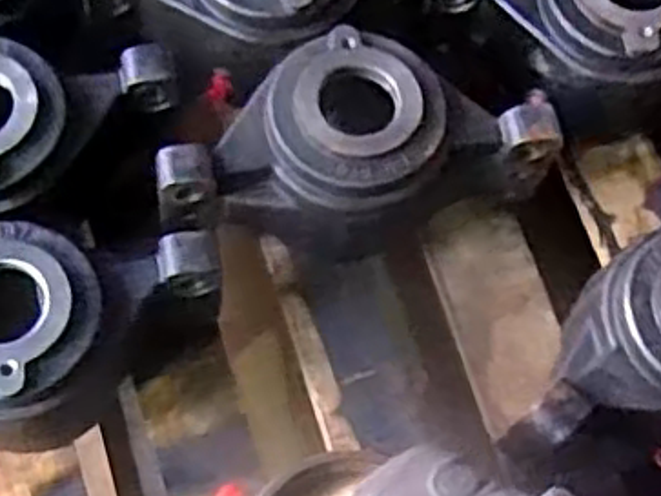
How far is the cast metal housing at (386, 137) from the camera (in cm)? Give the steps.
Opposite edges: (163, 225), (549, 100)
True size: about 24.0 cm
Apparent size = sqrt((549 - 163)^2 + (225 - 100)^2) = 406 px
Focal length: about 1050 px
Depth = focal length * true size / apparent size = 1050 * 24.0 / 406 = 62.1 cm
